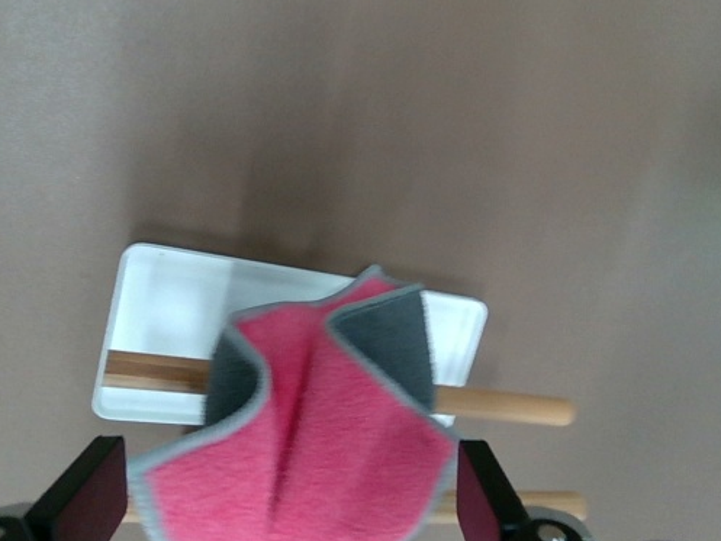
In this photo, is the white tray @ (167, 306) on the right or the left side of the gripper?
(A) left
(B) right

A

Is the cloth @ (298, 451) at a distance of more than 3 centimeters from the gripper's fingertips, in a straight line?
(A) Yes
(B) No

A

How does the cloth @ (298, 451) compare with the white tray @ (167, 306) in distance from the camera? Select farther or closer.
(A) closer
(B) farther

A

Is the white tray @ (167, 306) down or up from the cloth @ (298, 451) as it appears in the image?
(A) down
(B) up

B

